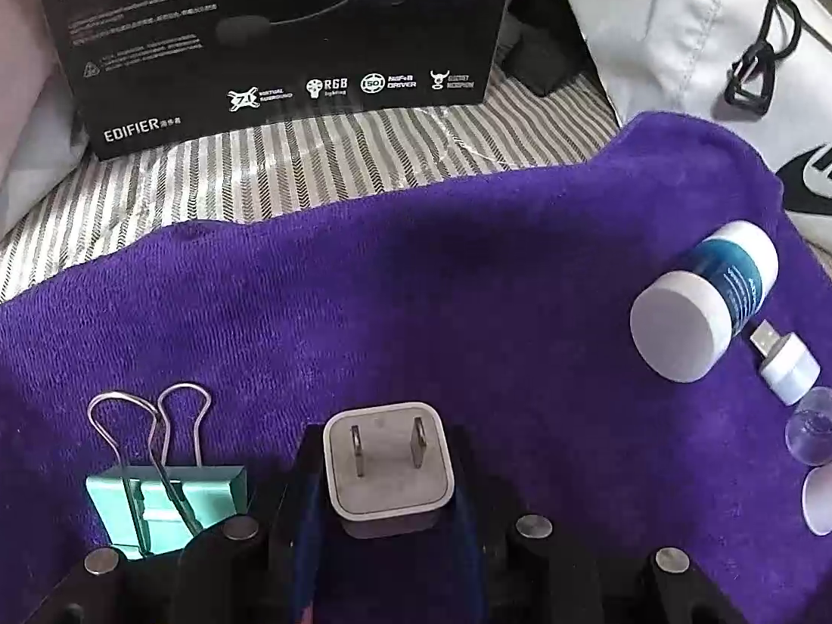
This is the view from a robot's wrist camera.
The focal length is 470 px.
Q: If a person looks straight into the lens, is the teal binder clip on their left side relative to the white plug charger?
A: no
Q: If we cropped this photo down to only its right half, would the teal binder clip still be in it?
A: no
